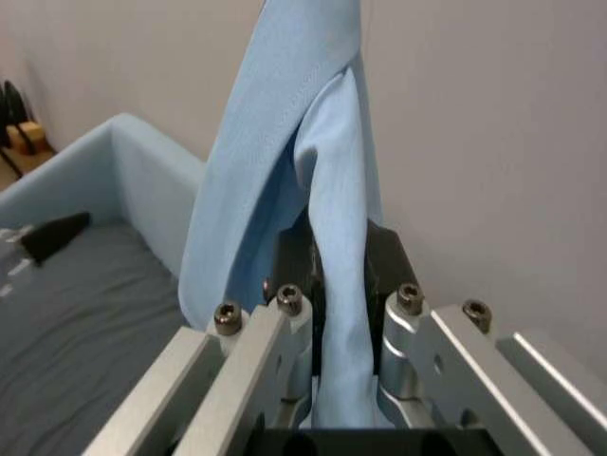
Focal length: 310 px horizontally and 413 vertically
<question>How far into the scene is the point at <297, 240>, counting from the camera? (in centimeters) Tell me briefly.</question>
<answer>11.7 centimetres from the camera.</answer>
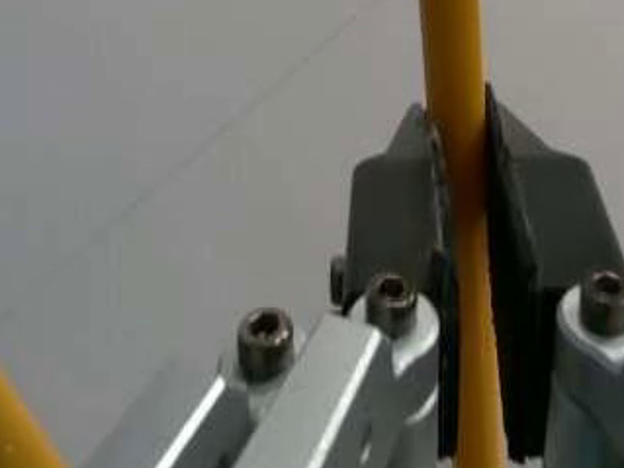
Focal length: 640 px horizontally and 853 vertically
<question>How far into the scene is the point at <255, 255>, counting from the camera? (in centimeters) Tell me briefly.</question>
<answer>60.0 centimetres from the camera.</answer>
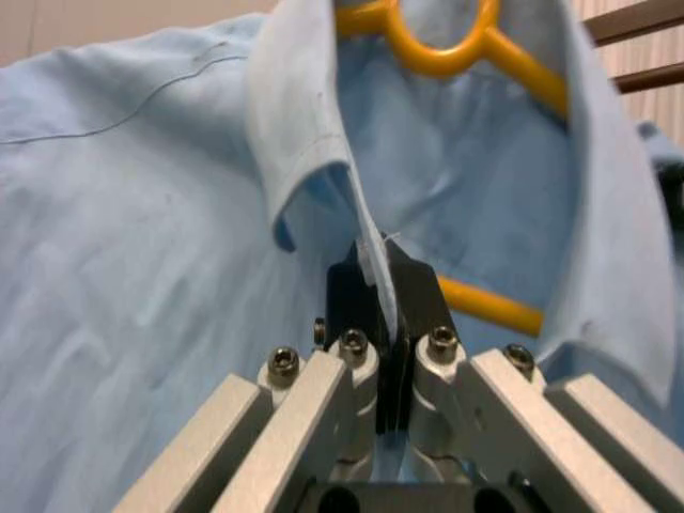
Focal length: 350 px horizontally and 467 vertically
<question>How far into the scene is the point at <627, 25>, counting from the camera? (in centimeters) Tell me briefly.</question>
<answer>60.3 centimetres from the camera.</answer>
